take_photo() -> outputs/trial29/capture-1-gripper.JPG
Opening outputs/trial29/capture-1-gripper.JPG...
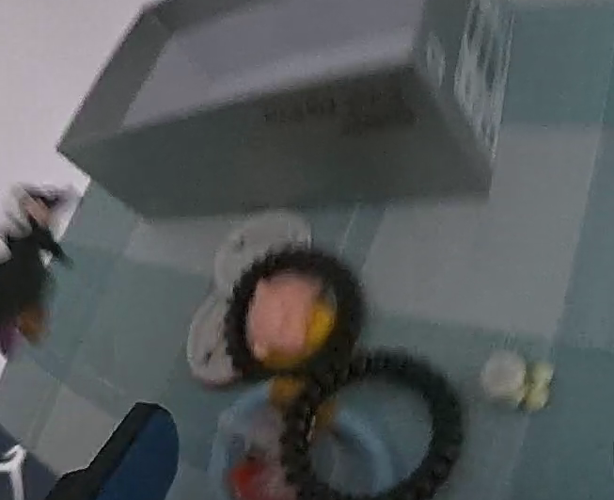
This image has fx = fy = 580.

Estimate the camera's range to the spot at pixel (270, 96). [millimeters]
167

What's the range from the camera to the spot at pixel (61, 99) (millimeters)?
1010

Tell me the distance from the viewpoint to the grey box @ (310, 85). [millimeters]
158

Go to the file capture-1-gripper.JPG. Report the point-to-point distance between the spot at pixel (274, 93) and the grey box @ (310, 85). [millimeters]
13

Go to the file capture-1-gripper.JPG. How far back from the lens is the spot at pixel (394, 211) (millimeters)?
199

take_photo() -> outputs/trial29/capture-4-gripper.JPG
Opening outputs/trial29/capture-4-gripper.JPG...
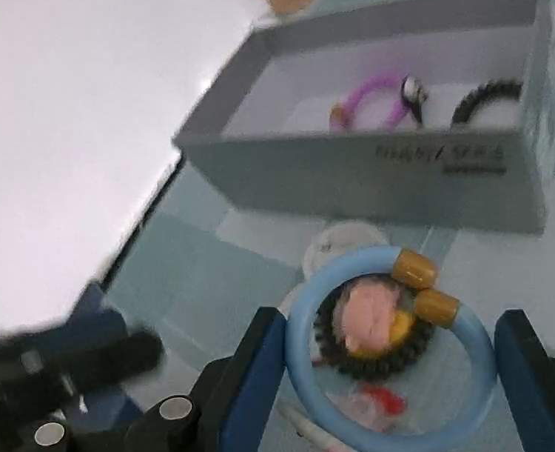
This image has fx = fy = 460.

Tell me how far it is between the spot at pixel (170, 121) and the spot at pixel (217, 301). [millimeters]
922

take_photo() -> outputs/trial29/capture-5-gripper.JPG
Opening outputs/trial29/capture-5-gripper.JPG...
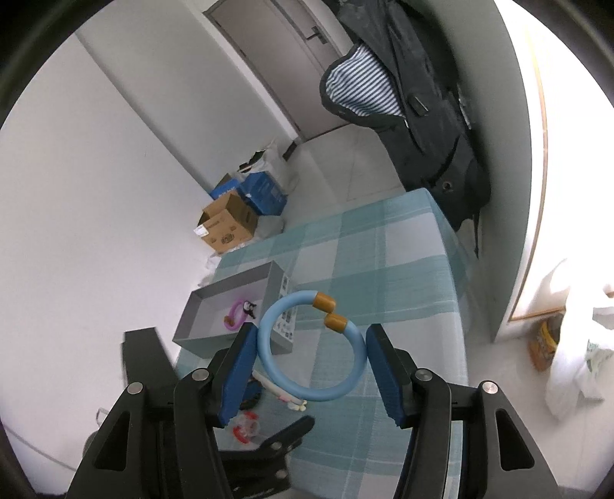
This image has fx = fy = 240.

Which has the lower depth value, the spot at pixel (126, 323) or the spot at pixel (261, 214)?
spot at pixel (126, 323)

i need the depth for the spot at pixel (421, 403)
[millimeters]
61

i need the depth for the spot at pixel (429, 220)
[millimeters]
272

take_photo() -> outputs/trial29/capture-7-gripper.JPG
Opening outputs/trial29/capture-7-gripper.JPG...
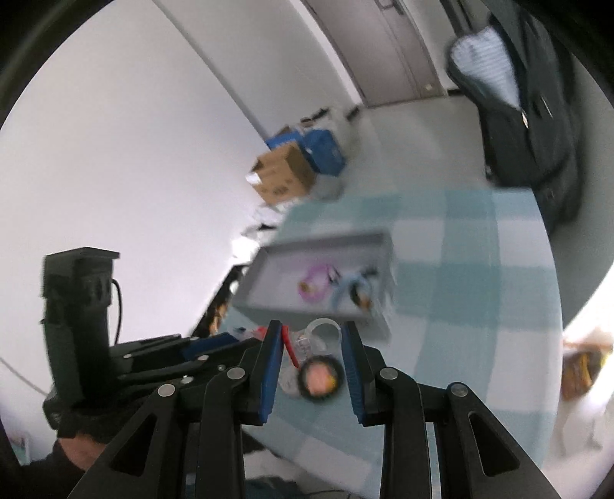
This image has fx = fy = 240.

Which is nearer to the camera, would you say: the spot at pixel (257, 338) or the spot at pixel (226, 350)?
spot at pixel (226, 350)

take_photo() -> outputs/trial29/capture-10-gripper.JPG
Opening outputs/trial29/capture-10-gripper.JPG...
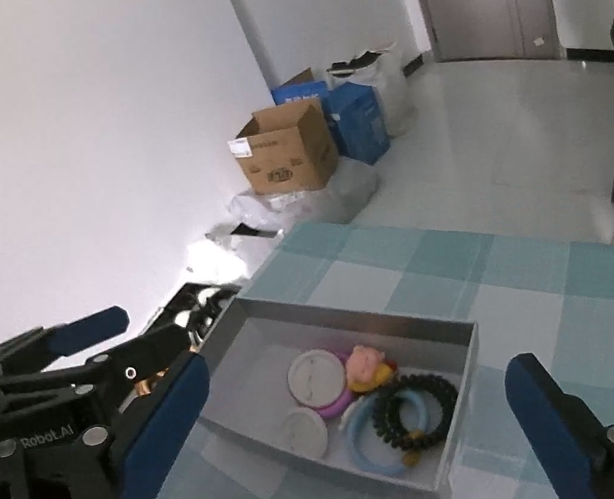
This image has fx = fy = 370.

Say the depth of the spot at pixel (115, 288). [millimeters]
943

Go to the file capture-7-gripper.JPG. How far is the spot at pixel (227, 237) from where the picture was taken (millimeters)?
1118

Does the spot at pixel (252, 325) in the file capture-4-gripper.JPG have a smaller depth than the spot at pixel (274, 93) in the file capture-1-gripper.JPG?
Yes

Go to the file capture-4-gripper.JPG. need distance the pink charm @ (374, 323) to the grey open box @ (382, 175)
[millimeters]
57

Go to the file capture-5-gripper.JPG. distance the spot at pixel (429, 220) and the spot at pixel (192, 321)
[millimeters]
378

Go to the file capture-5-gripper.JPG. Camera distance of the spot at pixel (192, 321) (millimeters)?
338

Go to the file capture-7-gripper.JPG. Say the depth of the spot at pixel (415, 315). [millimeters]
220

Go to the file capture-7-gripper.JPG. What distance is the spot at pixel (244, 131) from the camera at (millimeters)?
1092

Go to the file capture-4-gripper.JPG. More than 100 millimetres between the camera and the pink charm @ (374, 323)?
Yes

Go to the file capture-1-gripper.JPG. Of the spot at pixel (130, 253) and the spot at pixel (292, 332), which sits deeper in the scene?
spot at pixel (130, 253)

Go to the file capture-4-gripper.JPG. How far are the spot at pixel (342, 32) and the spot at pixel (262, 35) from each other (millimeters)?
57

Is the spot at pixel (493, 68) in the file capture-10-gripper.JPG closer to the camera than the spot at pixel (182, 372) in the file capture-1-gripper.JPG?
No

